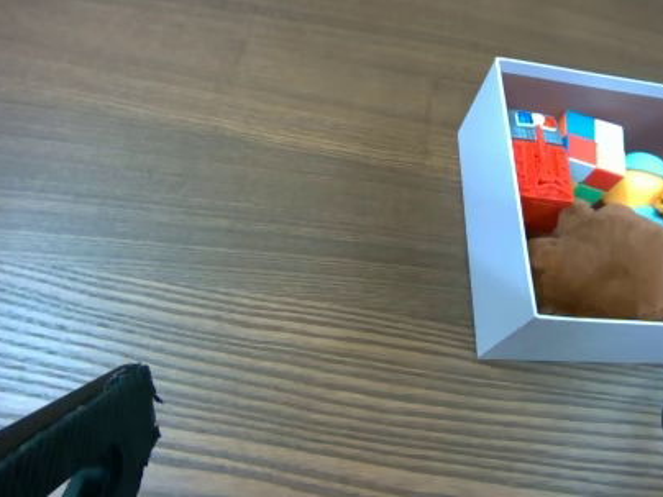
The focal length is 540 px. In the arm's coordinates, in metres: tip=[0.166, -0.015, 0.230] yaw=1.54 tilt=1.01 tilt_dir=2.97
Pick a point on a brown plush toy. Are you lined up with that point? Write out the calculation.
Brown plush toy: pixel (606, 261)
Where the gripper would land if it went straight down: (310, 475)
Error right in the image ≈ 0.169 m
Error up in the image ≈ 0.122 m
Image right, in the arm's axes = (cos(yaw), sin(yaw)) = (cos(1.54), sin(1.54)) = (0.031, 1.000)
Image up, in the arm's axes = (-sin(yaw), cos(yaw)) = (-1.000, 0.031)
Move = error right · image right + error up · image up = 0.169 · (0.031, 1.000) + 0.122 · (-1.000, 0.031) = (-0.117, 0.173) m
Target = tip + move = (0.166, -0.015) + (-0.117, 0.173) = (0.049, 0.158) m
Distance to move = √((-0.117)² + 0.173²) = 0.209 m
Lined up (within 0.02 m)? 0.209 ≥ 0.02, so no
